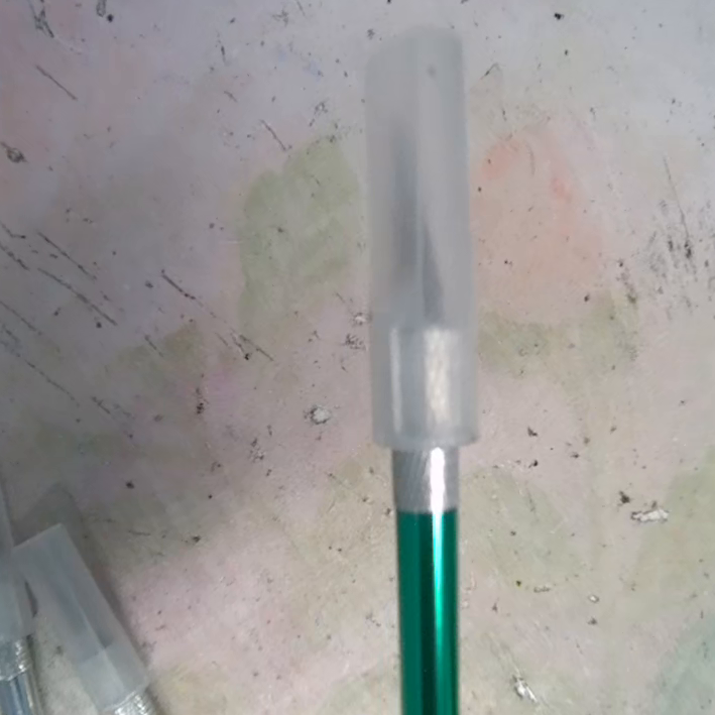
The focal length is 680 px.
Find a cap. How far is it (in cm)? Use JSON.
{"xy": [107, 660], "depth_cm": 15.0}
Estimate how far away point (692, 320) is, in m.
0.195
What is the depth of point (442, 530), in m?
0.083
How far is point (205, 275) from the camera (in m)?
0.159
